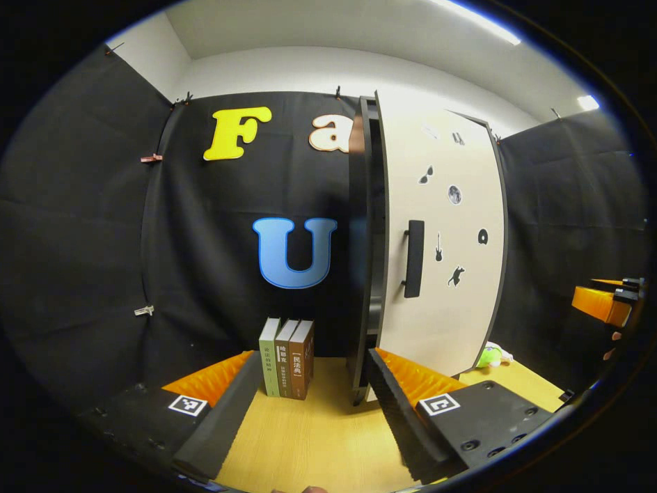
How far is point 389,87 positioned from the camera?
872mm

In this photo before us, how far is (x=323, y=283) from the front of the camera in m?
0.840

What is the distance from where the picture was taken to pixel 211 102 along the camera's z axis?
71.5 centimetres

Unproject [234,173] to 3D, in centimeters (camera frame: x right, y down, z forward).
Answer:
(-36.1, -32.5, 76.1)

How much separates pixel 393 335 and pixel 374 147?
1.438ft

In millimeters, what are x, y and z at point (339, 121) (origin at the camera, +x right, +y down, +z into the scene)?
(57, -623, 834)

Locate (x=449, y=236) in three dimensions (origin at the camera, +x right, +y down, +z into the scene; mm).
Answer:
(230, -22, 376)

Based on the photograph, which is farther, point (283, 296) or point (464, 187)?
point (283, 296)

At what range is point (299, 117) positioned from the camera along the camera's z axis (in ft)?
2.637

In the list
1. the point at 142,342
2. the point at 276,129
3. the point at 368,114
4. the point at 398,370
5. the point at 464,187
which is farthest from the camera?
the point at 276,129

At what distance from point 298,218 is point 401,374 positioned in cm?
75.5

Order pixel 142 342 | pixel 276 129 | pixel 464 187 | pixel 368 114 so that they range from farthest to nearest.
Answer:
pixel 276 129, pixel 142 342, pixel 368 114, pixel 464 187

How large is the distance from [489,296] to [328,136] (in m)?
0.867

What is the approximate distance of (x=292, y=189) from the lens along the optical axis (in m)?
0.809

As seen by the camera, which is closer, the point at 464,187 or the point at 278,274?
the point at 464,187

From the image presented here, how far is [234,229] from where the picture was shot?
0.774 m

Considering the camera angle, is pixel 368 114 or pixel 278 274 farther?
pixel 278 274

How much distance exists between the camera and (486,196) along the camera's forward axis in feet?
1.285

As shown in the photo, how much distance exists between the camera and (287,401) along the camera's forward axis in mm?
503

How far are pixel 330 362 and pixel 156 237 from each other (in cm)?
87.3

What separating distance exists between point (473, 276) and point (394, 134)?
356mm

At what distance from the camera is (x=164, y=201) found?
0.680 m

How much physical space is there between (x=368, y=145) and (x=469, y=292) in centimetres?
42.0
